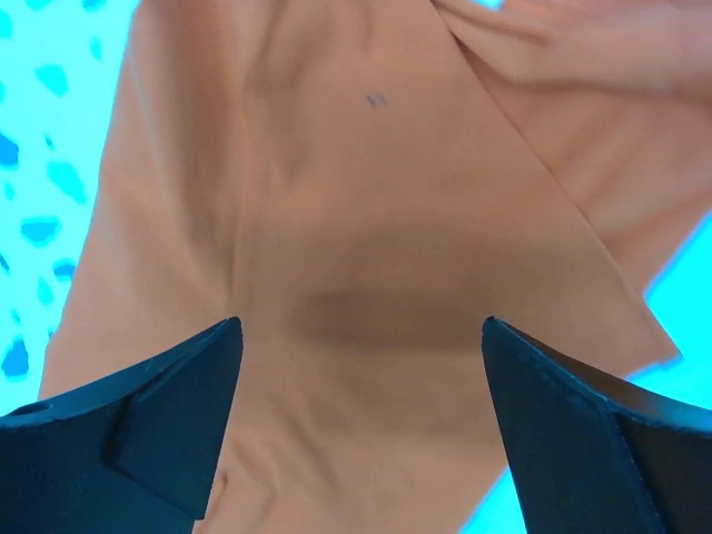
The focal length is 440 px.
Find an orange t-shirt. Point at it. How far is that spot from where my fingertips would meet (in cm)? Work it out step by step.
Where the fingertips would meet: at (360, 326), depth ~ 14.9 cm
Orange t-shirt: at (359, 177), depth ~ 16.9 cm
Ahead = object depth - fingertip depth = 16.9 - 14.9 = 2.0 cm
Right of the fingertips ~ -0.1 cm
Down from the fingertips ~ -5.5 cm
Total distance = sqrt(ahead**2 + right**2 + down**2) = sqrt(2.0**2 + (-0.1)**2 + (-5.5)**2) = 5.9 cm
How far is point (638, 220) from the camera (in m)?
0.161
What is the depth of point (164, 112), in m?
0.173
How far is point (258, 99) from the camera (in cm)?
16.7
